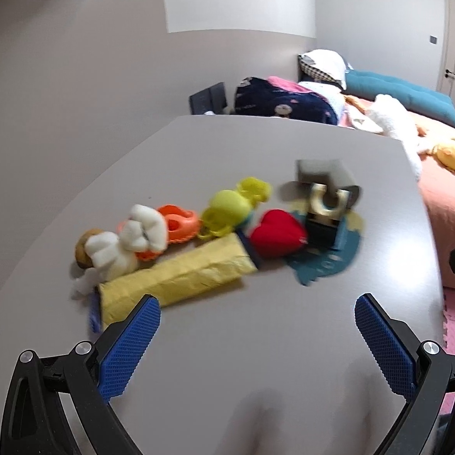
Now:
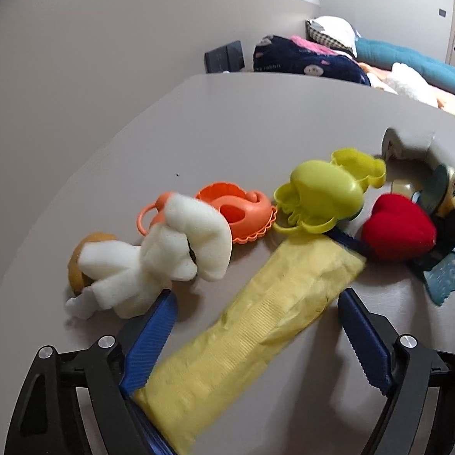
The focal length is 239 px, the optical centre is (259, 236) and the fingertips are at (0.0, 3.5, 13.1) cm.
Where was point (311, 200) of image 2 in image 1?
[218, 215]
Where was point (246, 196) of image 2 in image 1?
[183, 214]
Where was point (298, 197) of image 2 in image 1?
[213, 213]
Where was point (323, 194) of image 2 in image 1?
[222, 211]
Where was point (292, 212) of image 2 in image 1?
[211, 226]
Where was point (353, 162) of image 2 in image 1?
[253, 187]
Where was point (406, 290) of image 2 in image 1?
[278, 273]
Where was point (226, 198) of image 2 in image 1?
[171, 215]
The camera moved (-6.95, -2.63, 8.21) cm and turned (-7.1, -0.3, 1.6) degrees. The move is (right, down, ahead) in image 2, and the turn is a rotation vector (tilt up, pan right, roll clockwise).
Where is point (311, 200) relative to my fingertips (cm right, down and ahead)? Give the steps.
In image 1: (218, 215)
Lens distortion: small
Corrected for the turn = (218, 215) rotated by (7.1, 0.3, -1.6) degrees = (218, 186)
Shift in x = 218 − 311 = -93 px
Pixels from centre = 218 − 259 = -41 px
Depth = (focal length × move right − pixels from centre × move ahead) / shift = (239 × (-6.95) − (-41) × 8.21) / (-93) = (-1661.05 − (-336.61)) / (-93) = -1324.44 / (-93) = 14.2 cm
Right of the camera = (x − centre x) × depth / focal length = (311 − 259) × 14.2 / 239 = 3.1 cm
Down from the camera = (y − centre y) × depth / focal length = (200 − 236) × 14.2 / 239 = -2.1 cm
From the fingertips = (right, down, depth) − fingertips = (3.1, -2.1, 14.2) − (0.0, 3.5, 13.1) = (3.1, -5.6, 1.1) cm
Between the fingers? no
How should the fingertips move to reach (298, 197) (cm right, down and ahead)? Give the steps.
In image 1: (213, 213)
Lens distortion: small
Corrected for the turn = (213, 213) rotated by (7.1, 0.3, -1.6) degrees = (212, 184)
Shift in x = 212 − 298 = -86 px
Pixels from centre = 212 − 259 = -47 px
Depth = (focal length × move right − pixels from centre × move ahead) / shift = (239 × (-6.95) − (-47) × 8.21) / (-86) = (-1661.05 − (-385.87)) / (-86) = -1275.18 / (-86) = 14.8 cm
Right of the camera = (x − centre x) × depth / focal length = (298 − 259) × 14.8 / 239 = 2.4 cm
Down from the camera = (y − centre y) × depth / focal length = (197 − 236) × 14.8 / 239 = -2.4 cm
From the fingertips = (right, down, depth) − fingertips = (2.4, -2.4, 14.8) − (0.0, 3.5, 13.1) = (2.4, -5.9, 1.7) cm
Between the fingers? no
